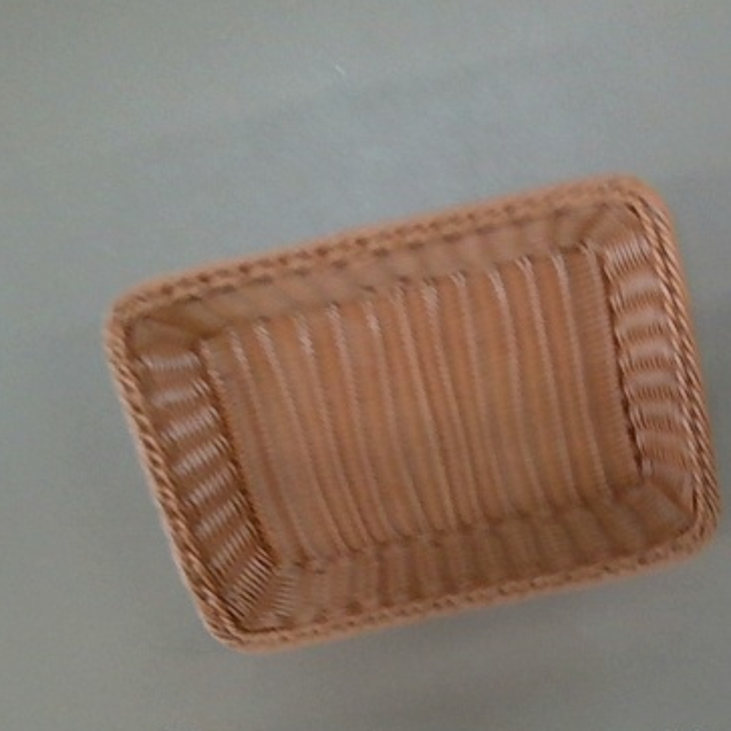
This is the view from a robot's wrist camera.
Q: Looking at the picture, what's the actual width of the brown basket at 431,415?
a) 24 cm
b) 14 cm
c) 9 cm
A: a)
Q: Along whichever side is longest, how long is the brown basket at 431,415?
a) 72 cm
b) 16 cm
c) 34 cm
A: c)
